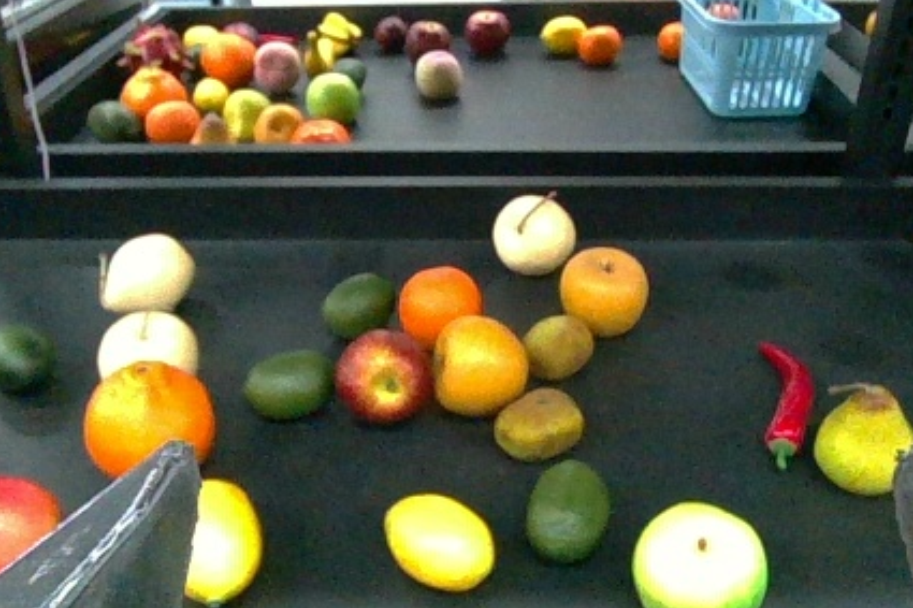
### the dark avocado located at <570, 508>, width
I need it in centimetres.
5.6 centimetres wide.

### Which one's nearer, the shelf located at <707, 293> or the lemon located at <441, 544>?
Looks like the lemon.

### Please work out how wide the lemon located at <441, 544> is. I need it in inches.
Best guess: 3.2 inches.

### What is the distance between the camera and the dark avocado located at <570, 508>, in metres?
Somewhere near 0.586 metres.

